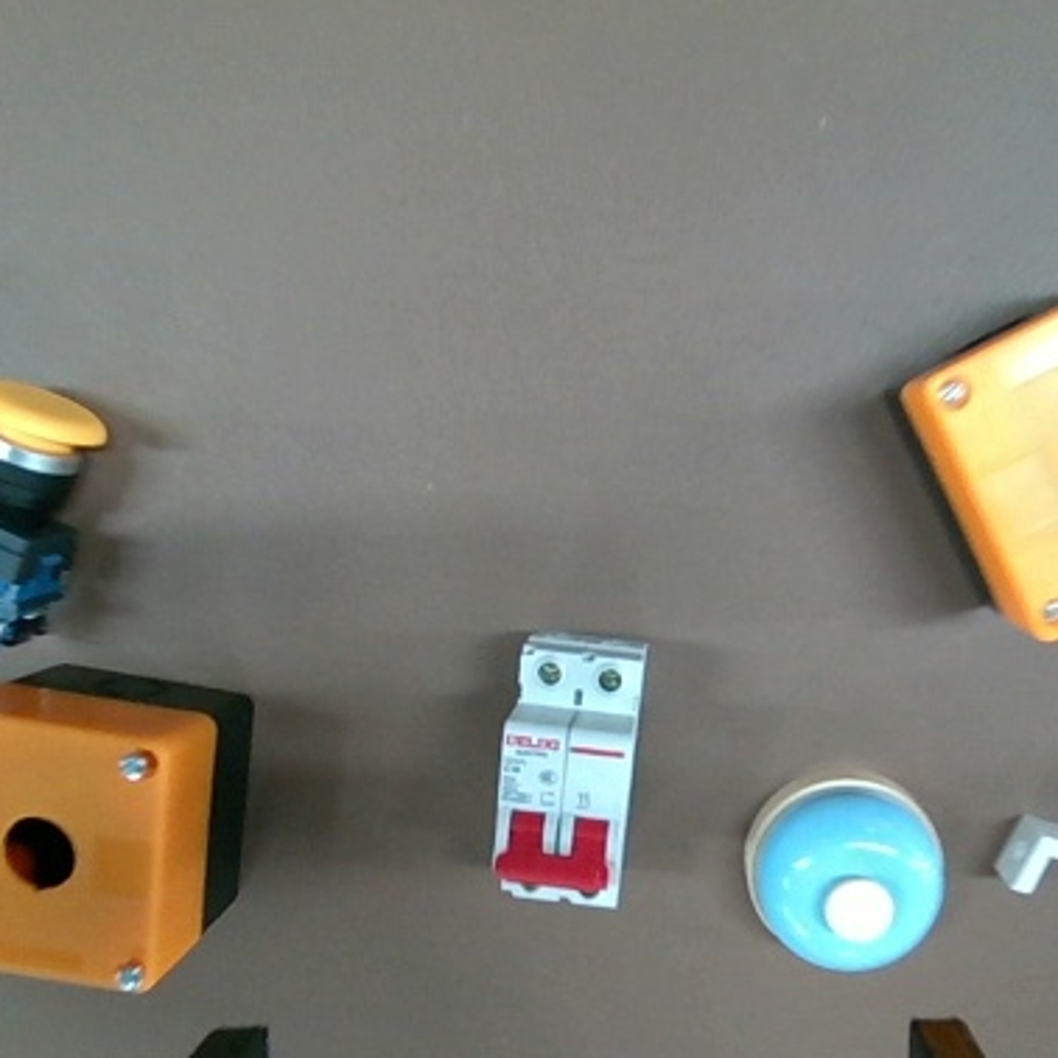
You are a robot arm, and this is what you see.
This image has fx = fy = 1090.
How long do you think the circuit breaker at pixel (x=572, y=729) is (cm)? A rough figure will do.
That's around 8 cm.

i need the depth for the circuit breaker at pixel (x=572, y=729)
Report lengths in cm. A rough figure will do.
Its depth is about 30 cm.

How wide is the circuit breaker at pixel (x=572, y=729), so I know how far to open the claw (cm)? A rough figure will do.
Best guess: 4 cm.

